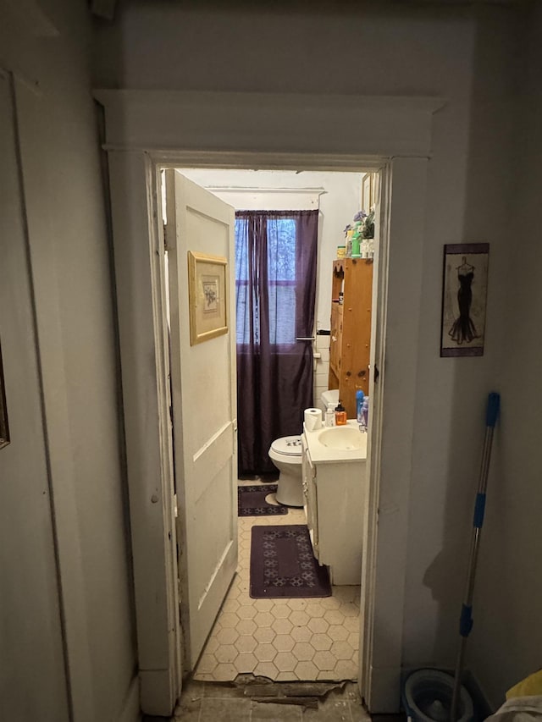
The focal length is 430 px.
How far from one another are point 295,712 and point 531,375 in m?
1.51

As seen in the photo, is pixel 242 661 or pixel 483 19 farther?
pixel 242 661

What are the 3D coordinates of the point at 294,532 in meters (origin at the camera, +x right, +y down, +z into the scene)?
(0.15, 1.14, 2.85)

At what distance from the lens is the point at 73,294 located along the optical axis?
3.75 ft

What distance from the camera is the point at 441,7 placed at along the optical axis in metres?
1.30

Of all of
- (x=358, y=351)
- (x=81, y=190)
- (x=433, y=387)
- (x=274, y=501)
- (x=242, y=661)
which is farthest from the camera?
(x=274, y=501)

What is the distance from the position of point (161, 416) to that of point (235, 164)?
0.87 m

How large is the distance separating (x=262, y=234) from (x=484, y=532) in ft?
8.43

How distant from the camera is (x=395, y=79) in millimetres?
1337

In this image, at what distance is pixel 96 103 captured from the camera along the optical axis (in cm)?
130

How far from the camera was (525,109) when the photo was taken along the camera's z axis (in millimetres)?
1335

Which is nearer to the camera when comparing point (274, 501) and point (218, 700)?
point (218, 700)

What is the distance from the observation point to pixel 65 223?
1.11 m

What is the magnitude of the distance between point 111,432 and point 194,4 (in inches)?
52.4

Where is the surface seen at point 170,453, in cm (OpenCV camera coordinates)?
(-36, 33, 154)

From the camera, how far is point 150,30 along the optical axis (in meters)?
1.28

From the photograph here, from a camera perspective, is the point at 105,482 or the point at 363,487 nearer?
the point at 105,482

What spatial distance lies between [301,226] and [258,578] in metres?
2.50

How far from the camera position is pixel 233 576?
2377 millimetres

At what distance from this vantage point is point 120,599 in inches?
58.2

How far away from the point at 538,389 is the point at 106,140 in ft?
4.95

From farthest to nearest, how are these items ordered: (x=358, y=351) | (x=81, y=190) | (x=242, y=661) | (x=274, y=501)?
1. (x=274, y=501)
2. (x=358, y=351)
3. (x=242, y=661)
4. (x=81, y=190)

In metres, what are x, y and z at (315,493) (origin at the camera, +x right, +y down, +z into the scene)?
(0.23, 0.69, 2.23)
